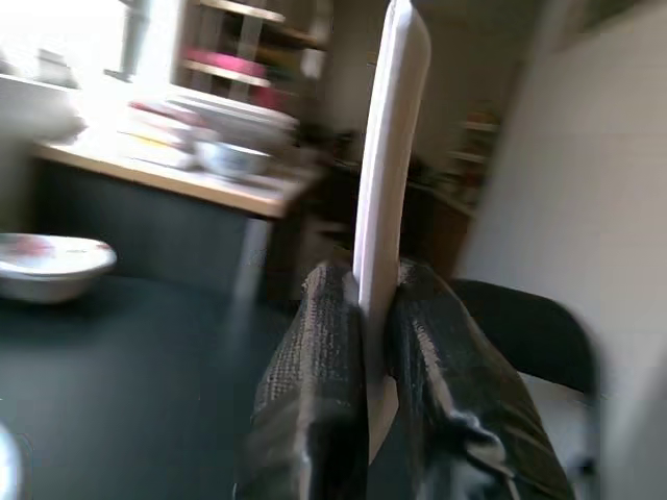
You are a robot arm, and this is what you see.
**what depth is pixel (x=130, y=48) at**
~0.987 meters

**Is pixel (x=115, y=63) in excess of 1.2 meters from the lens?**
no

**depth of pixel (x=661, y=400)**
~0.804 meters

